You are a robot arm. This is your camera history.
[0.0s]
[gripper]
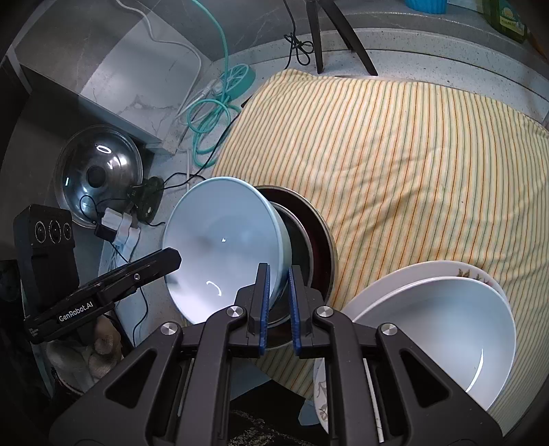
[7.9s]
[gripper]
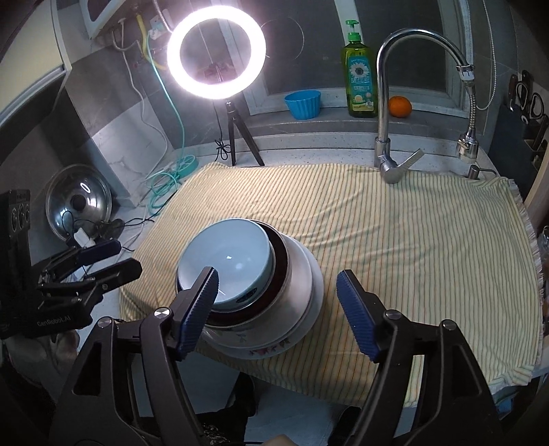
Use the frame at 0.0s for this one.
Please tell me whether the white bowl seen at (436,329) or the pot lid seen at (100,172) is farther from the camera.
The pot lid.
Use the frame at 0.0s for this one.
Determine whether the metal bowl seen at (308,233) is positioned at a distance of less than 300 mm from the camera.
Yes.
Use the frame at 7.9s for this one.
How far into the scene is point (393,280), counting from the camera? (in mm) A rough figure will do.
265 mm.
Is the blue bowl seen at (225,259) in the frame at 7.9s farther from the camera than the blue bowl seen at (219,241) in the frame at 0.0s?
Yes.
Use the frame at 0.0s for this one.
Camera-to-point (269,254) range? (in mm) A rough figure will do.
142 mm.
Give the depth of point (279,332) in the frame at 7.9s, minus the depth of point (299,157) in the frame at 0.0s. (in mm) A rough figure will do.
-47 mm.
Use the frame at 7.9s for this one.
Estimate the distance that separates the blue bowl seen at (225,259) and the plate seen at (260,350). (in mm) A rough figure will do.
125 mm.
